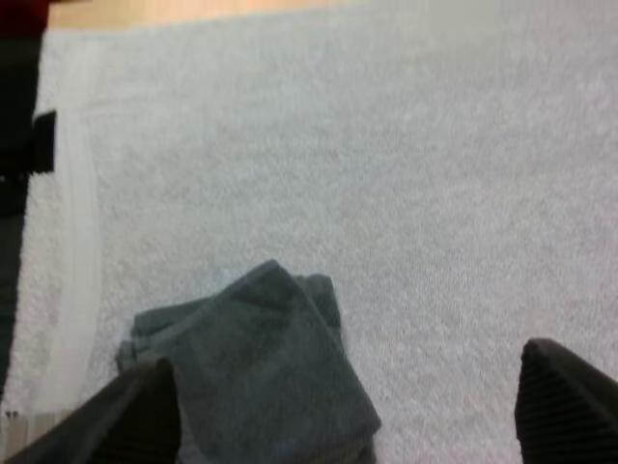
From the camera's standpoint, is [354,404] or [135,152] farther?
[135,152]

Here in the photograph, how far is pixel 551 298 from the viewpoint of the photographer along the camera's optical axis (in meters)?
0.483

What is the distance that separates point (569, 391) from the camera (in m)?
0.083

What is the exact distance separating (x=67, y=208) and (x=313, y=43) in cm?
29.7

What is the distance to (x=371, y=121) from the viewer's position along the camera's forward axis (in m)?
0.573

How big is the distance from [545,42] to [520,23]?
33 millimetres

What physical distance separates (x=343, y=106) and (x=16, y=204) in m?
0.330

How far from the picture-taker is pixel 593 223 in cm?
51.1

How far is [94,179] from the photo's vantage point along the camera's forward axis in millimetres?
561

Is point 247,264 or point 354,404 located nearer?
point 354,404

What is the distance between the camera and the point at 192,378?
0.415 meters

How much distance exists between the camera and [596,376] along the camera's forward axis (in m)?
0.084

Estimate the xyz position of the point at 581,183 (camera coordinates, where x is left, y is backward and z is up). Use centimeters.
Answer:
(-23.3, -52.9, 5.3)

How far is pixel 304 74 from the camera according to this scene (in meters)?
0.604

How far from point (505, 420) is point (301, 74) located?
0.379 m

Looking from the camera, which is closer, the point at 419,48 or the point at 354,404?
the point at 354,404

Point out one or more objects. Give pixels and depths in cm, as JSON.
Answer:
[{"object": "towel", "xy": [262, 376], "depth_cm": 40.8}]

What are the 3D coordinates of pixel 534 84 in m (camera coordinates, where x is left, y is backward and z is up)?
(-0.209, -0.581, 0.155)
